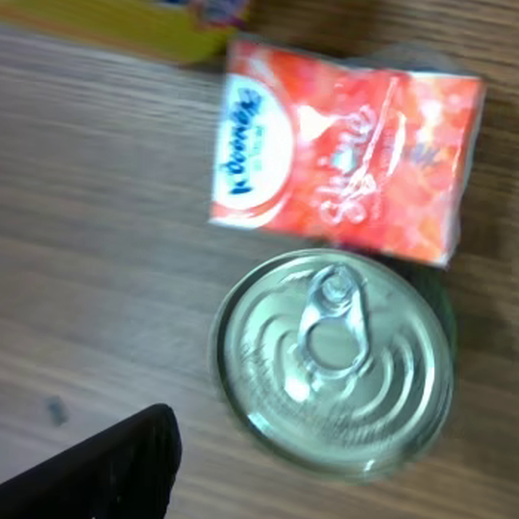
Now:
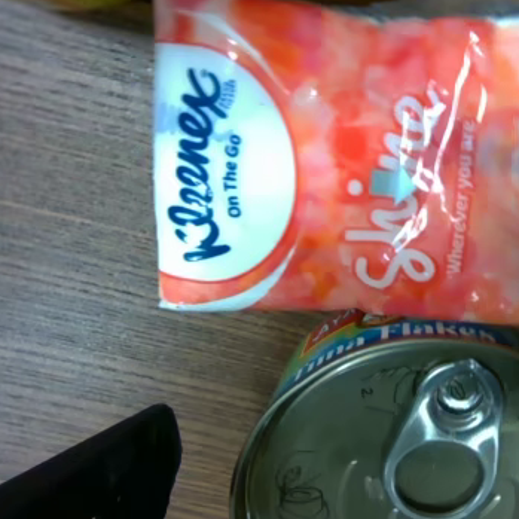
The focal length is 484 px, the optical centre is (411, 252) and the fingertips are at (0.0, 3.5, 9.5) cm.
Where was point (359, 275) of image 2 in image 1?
[322, 214]
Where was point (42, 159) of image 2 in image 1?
[168, 155]
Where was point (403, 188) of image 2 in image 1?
[349, 164]
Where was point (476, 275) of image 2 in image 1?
[389, 222]
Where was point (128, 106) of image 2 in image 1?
[214, 118]
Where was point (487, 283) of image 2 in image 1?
[395, 228]
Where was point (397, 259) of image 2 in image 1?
[344, 206]
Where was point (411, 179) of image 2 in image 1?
[353, 159]
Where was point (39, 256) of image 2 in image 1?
[166, 215]
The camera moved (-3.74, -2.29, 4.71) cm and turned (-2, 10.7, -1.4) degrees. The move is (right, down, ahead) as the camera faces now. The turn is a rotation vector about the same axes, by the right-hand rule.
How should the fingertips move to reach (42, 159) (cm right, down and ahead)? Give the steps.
Same point in image 1: (168, 155)
Lens distortion: small
Corrected for the turn = (168, 155) rotated by (2, -10.7, 1.4) degrees = (42, 116)
Disparity in y = 116 - 159 = -43 px
Pixels from centre = 116 - 252 = -136 px
Depth = (focal length · move down - pixels from centre · move ahead) / disparity = (484 · (-2.29) - (-136) · 4.71) / (-43) = (-1108.36 - (-640.56)) / (-43) = -467.8 / (-43) = 10.9 cm
Right of the camera = (x - centre x) · depth / focal length = (42 - 411) · 10.9 / 484 = -8.3 cm
Down from the camera = (y - centre y) · depth / focal length = (159 - 252) · 10.9 / 484 = -2.1 cm
Offset = (right, down, depth) - fingertips = (-8.3, -2.1, 10.9) - (0.0, 3.5, 9.5) = (-8.3, -5.6, 1.4) cm
Would the fingertips close on that exact spot? no
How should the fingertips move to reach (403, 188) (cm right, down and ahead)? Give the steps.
Same point in image 1: (349, 164)
Lens distortion: small
Corrected for the turn = (349, 164) rotated by (2, -10.7, 1.4) degrees = (255, 140)
Disparity in x = 255 - 403 = -148 px
Pixels from centre = 255 - 411 = -156 px
Depth = (focal length · move right - pixels from centre · move ahead) / disparity = (484 · (-3.74) - (-156) · 4.71) / (-148) = (-1810.16 - (-734.76)) / (-148) = -1075.4 / (-148) = 7.3 cm
Right of the camera = (x - centre x) · depth / focal length = (403 - 411) · 7.3 / 484 = -0.1 cm
Down from the camera = (y - centre y) · depth / focal length = (188 - 252) · 7.3 / 484 = -1.0 cm
Offset = (right, down, depth) - fingertips = (-0.1, -1.0, 7.3) - (0.0, 3.5, 9.5) = (-0.1, -4.5, -2.2) cm
Would the fingertips close on that exact spot? no
